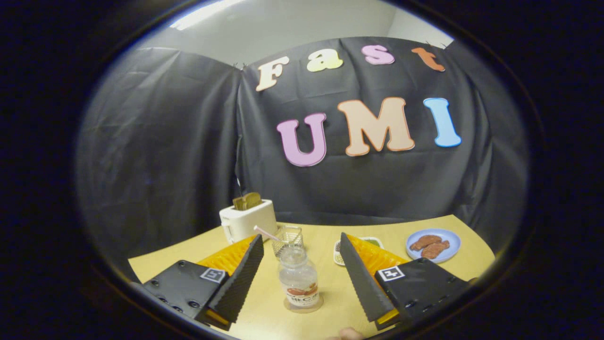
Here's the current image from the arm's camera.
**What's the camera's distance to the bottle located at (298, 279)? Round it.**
7 inches

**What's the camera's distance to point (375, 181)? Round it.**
27 inches

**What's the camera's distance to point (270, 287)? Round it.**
11 inches

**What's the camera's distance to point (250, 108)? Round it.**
42 inches

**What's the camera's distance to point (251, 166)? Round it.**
43 inches

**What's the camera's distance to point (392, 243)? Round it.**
15 inches

